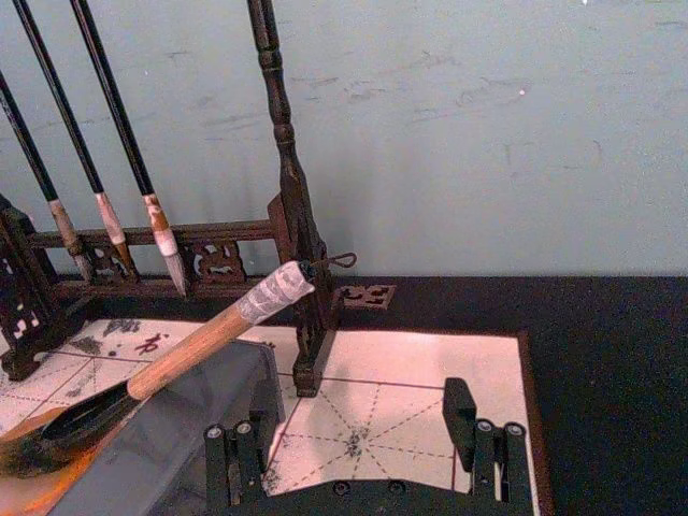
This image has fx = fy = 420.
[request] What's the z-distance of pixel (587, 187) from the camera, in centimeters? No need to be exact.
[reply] About 33 cm from the camera.
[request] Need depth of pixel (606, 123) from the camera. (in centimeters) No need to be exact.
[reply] Looks like 30 cm.
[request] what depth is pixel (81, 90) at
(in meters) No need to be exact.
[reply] Pixel (81, 90) sits about 0.41 m away.
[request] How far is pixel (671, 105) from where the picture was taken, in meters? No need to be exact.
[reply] Maybe 0.29 m.
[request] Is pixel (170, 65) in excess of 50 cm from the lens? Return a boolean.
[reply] False
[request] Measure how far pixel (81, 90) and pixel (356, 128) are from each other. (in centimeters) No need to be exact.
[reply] approx 28 cm
